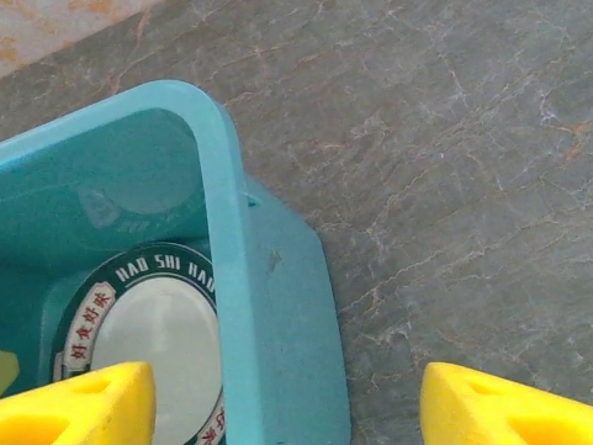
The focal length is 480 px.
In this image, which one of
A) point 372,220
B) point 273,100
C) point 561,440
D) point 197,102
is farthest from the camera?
point 273,100

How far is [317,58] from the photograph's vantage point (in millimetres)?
405

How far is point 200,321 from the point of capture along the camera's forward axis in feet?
1.23

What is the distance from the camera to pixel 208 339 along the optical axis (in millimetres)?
369

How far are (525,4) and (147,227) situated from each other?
0.33 m

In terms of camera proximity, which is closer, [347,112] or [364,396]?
[364,396]

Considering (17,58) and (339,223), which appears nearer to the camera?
(339,223)

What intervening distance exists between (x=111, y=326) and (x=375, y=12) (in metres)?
0.34

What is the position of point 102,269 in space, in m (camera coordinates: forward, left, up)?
(0.410, 0.166, -0.040)

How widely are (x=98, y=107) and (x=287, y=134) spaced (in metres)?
0.19

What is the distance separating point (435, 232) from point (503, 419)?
0.28 m

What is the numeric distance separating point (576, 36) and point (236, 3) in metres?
0.29

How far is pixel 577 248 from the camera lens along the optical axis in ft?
0.99

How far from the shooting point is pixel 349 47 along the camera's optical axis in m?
0.40

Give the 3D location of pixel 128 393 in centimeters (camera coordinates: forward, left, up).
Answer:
(8.0, 2.8, -2.8)

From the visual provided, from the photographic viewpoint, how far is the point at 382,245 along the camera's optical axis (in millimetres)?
348

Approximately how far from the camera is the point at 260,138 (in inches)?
16.10

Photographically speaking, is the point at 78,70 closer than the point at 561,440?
No

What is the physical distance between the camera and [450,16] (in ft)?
1.20

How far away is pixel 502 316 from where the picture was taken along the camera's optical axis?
30.9cm

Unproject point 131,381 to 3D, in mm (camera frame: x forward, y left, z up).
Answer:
(81, 28, -27)

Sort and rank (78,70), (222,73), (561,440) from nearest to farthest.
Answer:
1. (561,440)
2. (222,73)
3. (78,70)

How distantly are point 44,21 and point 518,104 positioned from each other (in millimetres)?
481
